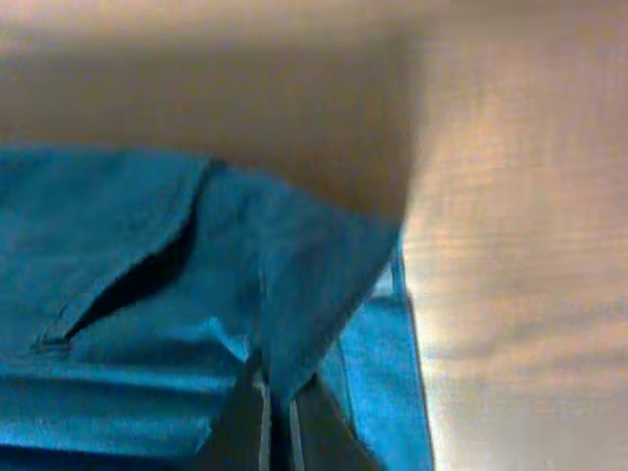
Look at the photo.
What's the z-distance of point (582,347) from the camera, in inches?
Point (582,347) sits about 9.4 in away.
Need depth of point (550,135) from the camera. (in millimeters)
218 mm.
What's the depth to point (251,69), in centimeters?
23.1 cm.
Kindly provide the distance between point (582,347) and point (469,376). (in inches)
Around 2.4 in.
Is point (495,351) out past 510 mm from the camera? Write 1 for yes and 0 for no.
0
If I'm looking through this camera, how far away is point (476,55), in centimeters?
The camera is 21.4 cm from point (476,55).
